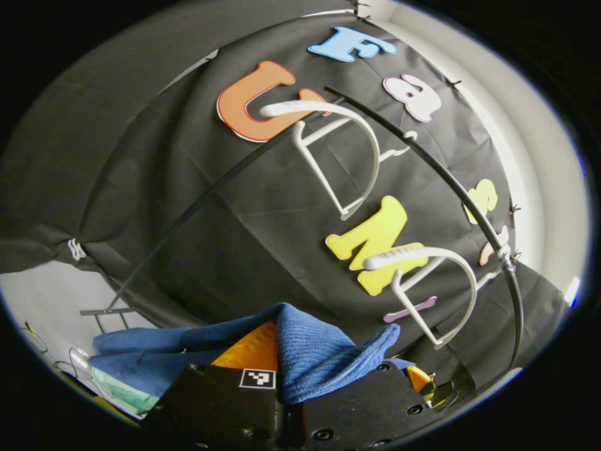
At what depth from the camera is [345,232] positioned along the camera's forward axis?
22.03 inches

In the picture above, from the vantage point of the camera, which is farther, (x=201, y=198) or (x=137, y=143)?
(x=137, y=143)

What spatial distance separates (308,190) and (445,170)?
0.36 meters

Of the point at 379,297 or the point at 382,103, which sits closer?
the point at 382,103

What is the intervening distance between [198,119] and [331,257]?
60.7 centimetres

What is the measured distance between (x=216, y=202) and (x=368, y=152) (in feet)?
1.50

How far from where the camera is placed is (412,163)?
51.9 centimetres

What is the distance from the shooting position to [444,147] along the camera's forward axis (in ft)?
1.66

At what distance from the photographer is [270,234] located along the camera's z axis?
1.824 ft

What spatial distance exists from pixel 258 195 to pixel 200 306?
56.0 cm

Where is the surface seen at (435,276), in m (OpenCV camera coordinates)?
(0.563, 0.235, 0.669)

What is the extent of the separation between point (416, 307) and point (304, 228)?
62.7cm

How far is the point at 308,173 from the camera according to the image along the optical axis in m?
0.52

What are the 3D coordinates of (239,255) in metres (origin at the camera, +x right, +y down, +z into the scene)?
(-0.183, 0.102, 0.576)

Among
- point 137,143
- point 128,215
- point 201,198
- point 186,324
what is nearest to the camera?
point 201,198

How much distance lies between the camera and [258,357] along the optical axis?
78 mm

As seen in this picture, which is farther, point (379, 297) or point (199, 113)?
point (379, 297)

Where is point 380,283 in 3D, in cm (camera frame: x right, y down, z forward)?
(27.1, 21.8, 60.7)

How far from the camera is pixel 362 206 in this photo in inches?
21.33

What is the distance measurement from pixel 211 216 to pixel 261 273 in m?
0.25

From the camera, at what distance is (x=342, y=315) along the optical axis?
26.14 inches

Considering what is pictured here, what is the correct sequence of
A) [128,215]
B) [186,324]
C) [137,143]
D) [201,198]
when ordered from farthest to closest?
[186,324] > [128,215] > [137,143] > [201,198]

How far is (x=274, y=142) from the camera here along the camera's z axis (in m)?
0.30
